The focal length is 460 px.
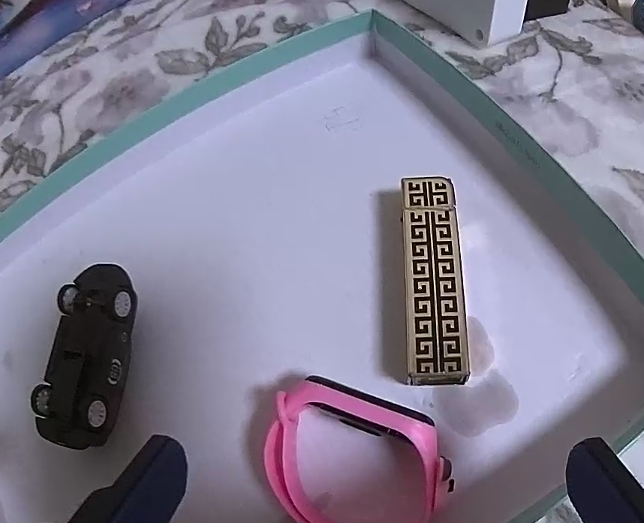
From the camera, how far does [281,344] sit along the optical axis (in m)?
0.173

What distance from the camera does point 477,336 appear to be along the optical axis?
16.0 cm

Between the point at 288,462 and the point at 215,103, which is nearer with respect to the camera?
the point at 288,462

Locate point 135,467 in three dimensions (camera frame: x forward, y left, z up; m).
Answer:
(0.091, 0.043, -0.045)

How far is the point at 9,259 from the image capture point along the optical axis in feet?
0.732

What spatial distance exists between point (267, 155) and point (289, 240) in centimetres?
5.2

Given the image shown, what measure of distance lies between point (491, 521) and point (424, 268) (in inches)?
3.61

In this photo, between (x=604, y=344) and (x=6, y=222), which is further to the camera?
(x=6, y=222)

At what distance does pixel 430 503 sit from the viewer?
126 millimetres

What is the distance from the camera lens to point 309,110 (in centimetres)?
23.1

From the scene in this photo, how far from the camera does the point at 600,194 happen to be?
18.1 cm

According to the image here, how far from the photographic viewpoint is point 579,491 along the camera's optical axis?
8.5cm

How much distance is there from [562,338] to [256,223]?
0.443 feet

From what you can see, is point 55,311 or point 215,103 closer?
point 55,311

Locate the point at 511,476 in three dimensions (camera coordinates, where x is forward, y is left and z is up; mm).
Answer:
(135, -63, -72)

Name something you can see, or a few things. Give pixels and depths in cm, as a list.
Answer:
- gold-and-black patterned lighter [434, 279]: 15.7 cm
- pink watch [357, 474]: 14.5 cm
- overturned black toy car [87, 354]: 15.7 cm

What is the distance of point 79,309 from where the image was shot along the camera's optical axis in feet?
0.555

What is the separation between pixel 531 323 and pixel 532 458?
0.166 feet
